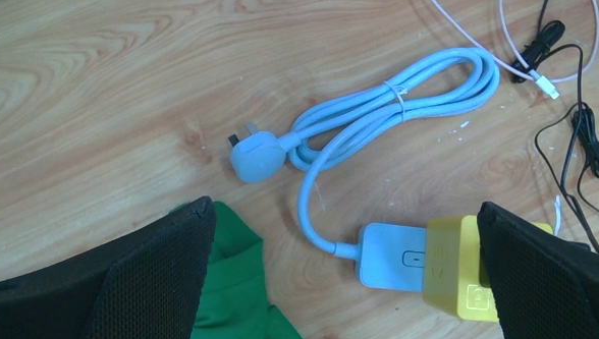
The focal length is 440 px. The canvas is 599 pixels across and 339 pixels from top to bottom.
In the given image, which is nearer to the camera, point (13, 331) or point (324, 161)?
point (13, 331)

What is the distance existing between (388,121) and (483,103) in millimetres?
86

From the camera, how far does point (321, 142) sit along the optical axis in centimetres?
33.0

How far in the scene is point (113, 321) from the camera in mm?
92

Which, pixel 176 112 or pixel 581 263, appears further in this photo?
pixel 176 112

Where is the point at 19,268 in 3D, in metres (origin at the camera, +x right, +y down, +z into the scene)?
(-0.182, 0.064, 0.309)

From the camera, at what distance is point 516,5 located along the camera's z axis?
0.363 meters

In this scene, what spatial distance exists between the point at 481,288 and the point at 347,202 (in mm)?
119

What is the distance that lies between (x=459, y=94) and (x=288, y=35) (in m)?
0.142

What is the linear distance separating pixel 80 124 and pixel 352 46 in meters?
0.208

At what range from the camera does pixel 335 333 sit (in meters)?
0.316

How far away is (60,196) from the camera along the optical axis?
12.49 inches

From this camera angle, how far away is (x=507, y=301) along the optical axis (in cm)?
11.5

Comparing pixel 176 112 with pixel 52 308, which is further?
pixel 176 112

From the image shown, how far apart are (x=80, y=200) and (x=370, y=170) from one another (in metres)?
0.205

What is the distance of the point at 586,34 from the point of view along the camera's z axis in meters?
0.364

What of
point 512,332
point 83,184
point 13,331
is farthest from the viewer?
point 83,184

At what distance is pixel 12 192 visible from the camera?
1.035ft

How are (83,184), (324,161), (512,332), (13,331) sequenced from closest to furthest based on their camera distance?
(13,331)
(512,332)
(324,161)
(83,184)

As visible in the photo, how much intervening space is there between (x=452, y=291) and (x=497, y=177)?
0.133 m

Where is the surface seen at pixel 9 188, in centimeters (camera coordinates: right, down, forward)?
(-19.3, 1.2, 31.6)

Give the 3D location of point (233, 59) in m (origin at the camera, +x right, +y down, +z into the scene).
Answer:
(-0.049, -0.084, 0.339)

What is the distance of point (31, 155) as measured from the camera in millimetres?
320
